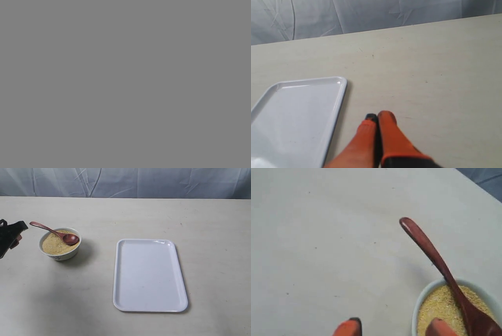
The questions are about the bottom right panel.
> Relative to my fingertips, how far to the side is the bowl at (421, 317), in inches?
About 0.9 inches to the right.
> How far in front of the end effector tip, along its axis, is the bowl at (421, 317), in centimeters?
Looks like 9.3 centimeters.
